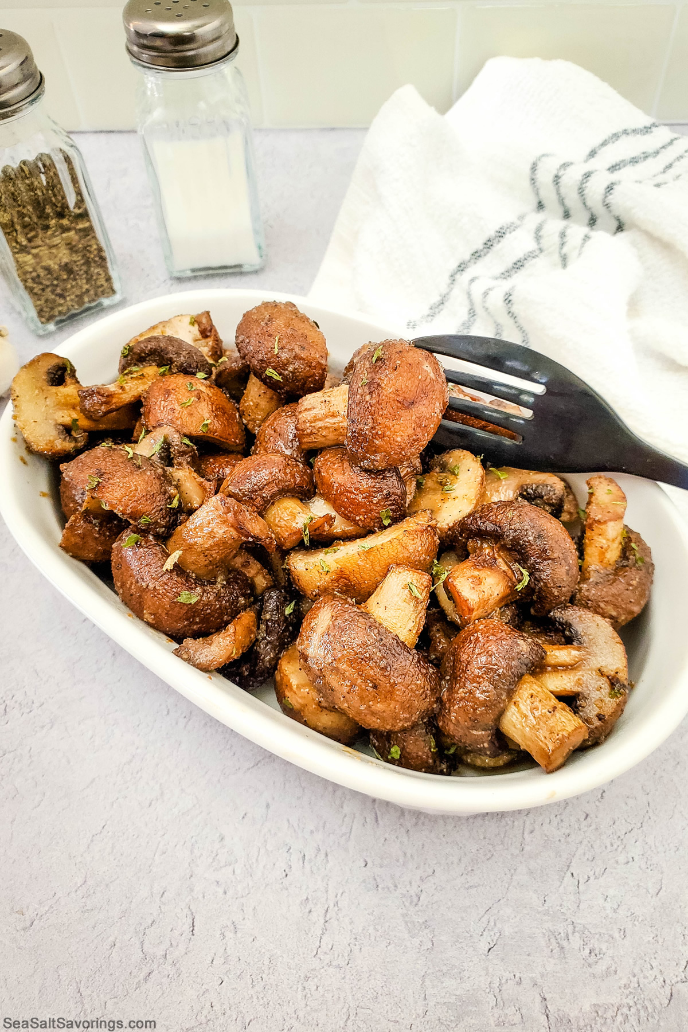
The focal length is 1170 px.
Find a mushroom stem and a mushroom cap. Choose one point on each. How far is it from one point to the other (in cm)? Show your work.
Mushroom stem: at (542, 724), depth ≈ 28.7 cm
Mushroom cap: at (174, 585), depth ≈ 30.6 cm
Gap across the image ≈ 9.9 cm
Depth gap = 30.6 − 28.7 = 1.9 cm
Straight-line distance = √(gap across the image² + depth gap²) = √(9.9² + 1.9²) = 10.1 cm
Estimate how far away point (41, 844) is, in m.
0.327
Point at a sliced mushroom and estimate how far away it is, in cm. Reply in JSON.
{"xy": [364, 559], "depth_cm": 30.8}
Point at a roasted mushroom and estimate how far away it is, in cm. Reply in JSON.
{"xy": [613, 558], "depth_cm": 32.6}
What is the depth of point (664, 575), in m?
0.322
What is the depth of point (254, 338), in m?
0.343
